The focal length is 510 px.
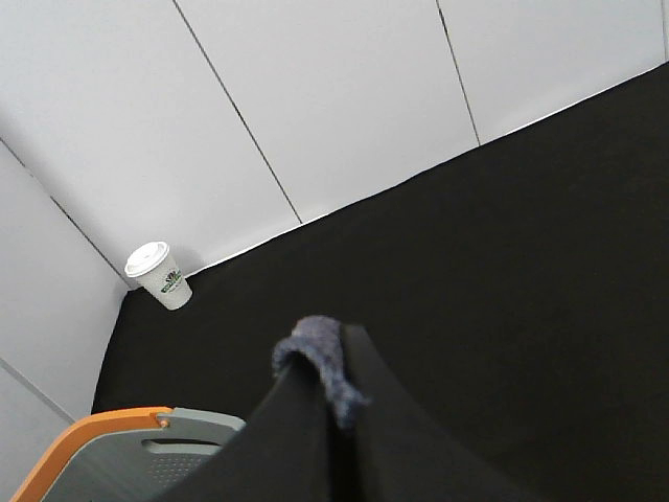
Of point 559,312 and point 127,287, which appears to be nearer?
point 559,312

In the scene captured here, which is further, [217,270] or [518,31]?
[217,270]

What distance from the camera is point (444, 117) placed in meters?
1.020

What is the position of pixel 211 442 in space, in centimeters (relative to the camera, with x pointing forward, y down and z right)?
(52.6, 21.7, -12.2)

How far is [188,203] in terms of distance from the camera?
105.3 cm

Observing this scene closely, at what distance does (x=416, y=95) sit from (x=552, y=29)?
270 mm

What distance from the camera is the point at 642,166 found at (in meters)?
0.792

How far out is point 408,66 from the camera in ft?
3.149

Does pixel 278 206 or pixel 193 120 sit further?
pixel 278 206

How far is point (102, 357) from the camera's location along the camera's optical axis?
0.921 meters

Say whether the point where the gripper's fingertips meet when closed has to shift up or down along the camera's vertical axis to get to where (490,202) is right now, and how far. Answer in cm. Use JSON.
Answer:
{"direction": "up", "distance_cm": 7.5}

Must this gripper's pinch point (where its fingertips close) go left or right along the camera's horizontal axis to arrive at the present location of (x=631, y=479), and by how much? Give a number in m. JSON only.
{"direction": "right", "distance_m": 0.274}

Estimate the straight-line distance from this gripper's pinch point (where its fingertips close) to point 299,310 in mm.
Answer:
751

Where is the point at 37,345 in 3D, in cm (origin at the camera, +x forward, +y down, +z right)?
(77.4, 17.5, -43.9)

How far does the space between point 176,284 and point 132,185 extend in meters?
0.214

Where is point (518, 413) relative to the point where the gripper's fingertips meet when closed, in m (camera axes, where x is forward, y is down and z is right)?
(0.449, 0.172, 0.205)

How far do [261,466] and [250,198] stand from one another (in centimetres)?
101.3

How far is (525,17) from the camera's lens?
3.089 feet

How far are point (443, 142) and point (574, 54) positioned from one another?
0.287 metres

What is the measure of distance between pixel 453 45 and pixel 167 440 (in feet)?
2.601

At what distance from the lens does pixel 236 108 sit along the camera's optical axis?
96.3cm

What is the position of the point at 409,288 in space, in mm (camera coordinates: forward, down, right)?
(795, 93, 118)

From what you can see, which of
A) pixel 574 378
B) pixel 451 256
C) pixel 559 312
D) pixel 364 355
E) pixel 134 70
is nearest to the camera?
pixel 364 355

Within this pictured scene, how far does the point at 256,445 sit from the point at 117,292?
110.5cm

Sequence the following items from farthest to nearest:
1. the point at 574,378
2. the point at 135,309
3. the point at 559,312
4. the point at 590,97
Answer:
the point at 135,309 → the point at 590,97 → the point at 559,312 → the point at 574,378

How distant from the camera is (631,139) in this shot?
0.851 m

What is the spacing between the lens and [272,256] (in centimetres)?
102.8
